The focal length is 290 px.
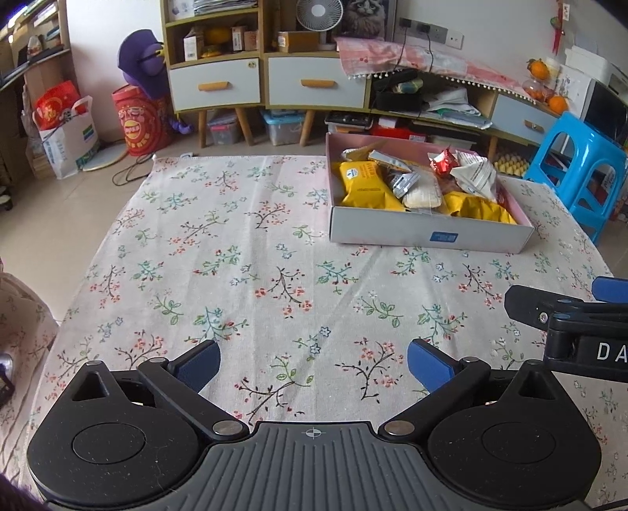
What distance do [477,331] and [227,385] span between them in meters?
0.224

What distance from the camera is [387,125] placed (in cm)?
104.9

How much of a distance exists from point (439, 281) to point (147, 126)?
53.18 inches

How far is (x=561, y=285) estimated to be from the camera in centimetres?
28.0

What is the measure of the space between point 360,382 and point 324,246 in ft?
0.493

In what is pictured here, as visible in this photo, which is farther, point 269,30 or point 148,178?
point 269,30

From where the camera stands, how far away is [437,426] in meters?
0.058

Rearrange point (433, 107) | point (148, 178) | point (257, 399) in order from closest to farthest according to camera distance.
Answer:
point (257, 399) < point (148, 178) < point (433, 107)

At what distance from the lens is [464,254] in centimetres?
30.6

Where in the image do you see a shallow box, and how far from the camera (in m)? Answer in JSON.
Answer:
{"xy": [428, 235], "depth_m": 0.294}

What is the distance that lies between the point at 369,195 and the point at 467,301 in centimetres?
14.6

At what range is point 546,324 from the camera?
10.6cm

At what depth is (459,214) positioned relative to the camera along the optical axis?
276mm

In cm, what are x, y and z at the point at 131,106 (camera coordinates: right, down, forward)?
(-80.7, -72.6, 95.0)

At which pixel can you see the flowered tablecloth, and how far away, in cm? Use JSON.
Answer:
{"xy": [251, 251], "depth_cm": 30.3}

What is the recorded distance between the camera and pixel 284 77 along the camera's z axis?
2.933 ft

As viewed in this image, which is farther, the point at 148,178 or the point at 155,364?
the point at 148,178

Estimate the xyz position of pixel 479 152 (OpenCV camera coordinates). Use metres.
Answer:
(0.819, -0.592, 1.206)

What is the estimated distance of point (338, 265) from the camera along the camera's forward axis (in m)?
0.295
